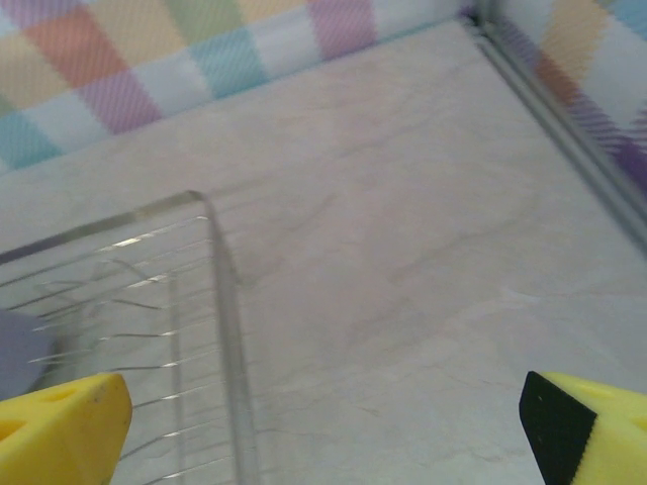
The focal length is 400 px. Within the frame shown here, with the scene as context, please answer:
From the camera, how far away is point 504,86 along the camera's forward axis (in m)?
0.478

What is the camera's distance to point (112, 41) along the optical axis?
51.8 centimetres

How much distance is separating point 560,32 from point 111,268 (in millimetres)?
611

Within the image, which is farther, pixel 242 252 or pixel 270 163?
pixel 270 163

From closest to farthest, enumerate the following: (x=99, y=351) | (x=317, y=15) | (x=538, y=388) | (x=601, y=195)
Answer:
(x=538, y=388)
(x=601, y=195)
(x=99, y=351)
(x=317, y=15)

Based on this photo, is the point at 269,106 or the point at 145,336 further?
the point at 269,106

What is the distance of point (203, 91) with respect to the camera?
60.0 centimetres

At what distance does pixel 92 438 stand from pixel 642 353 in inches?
14.76

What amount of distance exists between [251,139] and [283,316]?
0.852 feet

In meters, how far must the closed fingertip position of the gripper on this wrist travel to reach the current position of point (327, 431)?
0.263

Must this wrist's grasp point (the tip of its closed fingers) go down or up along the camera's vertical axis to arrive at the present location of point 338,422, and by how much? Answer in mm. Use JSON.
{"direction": "down", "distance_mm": 113}

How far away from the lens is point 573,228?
1.207 feet

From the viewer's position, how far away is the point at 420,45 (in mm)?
552

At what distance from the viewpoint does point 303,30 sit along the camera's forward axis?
0.561m

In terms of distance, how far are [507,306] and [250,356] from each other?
23.8 cm

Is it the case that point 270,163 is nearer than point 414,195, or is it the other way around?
point 414,195

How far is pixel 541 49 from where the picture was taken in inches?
20.46

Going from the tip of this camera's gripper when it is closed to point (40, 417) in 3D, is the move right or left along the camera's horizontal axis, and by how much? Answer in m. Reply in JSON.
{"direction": "left", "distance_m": 0.051}

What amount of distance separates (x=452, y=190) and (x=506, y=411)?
0.718 ft

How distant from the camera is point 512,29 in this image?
560 mm

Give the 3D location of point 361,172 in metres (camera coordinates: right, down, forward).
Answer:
(0.049, -0.083, 0.459)

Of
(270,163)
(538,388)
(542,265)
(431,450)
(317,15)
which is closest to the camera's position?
(538,388)

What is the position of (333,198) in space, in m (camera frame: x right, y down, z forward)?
(0.016, -0.051, 0.449)

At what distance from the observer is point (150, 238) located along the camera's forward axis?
0.480m

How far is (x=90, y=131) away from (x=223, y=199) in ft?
0.969

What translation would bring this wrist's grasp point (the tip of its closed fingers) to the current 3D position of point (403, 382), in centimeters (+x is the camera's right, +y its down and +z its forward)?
(7.0, 8.1, 24.0)

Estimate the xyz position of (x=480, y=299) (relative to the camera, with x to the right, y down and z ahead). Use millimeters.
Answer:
(145, 50, 354)
